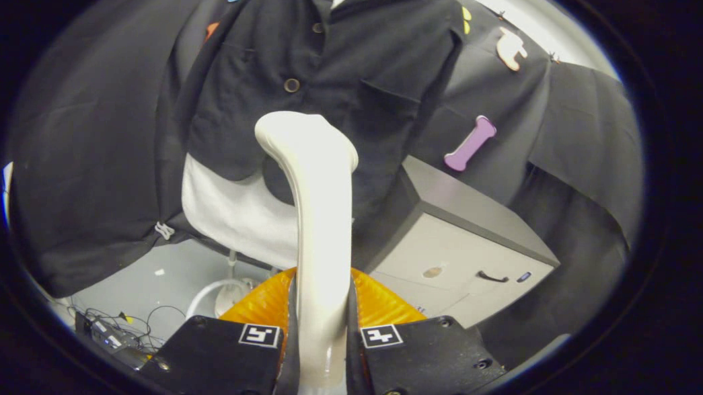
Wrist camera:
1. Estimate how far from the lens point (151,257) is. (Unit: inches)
36.2 inches
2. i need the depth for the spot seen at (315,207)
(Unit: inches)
5.0 inches
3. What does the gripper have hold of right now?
A long, smooth white handle-like object
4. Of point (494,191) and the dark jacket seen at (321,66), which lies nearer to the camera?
the dark jacket seen at (321,66)
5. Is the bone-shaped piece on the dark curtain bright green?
No, it's purple
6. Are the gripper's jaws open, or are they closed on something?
The gripper is closed around an object between its jaws.
